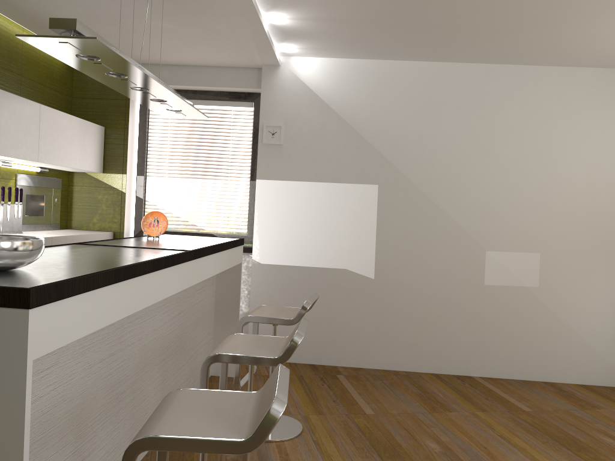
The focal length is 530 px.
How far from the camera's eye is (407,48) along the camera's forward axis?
4.36m

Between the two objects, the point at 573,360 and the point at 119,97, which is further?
the point at 119,97

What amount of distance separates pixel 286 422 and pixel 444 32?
9.75 ft

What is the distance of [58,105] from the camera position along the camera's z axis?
4791 millimetres

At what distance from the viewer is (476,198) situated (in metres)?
4.68

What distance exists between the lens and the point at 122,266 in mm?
1976

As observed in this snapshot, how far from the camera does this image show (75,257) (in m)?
2.23

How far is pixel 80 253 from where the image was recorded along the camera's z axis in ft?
7.86

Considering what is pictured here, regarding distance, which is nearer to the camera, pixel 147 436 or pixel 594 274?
pixel 147 436

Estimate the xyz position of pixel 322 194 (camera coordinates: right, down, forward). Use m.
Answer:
(0.14, -0.33, 4.77)

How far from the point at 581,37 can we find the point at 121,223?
4.14m

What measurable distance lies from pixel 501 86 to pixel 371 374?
2.75 meters

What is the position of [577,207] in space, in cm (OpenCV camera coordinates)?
(234, -20, 462)

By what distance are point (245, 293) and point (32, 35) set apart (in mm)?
3246

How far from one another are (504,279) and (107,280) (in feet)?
12.3

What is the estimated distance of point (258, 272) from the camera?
15.9ft

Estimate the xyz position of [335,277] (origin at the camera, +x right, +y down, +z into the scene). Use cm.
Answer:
(25, 42, 479)

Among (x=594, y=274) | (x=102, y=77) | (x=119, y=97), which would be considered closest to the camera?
(x=102, y=77)

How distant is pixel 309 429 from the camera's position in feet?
11.1

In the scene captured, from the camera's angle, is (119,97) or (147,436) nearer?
(147,436)

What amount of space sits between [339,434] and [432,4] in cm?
280

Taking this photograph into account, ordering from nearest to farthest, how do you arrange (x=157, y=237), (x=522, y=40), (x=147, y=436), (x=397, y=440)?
(x=147, y=436)
(x=397, y=440)
(x=157, y=237)
(x=522, y=40)

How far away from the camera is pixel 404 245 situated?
474 cm
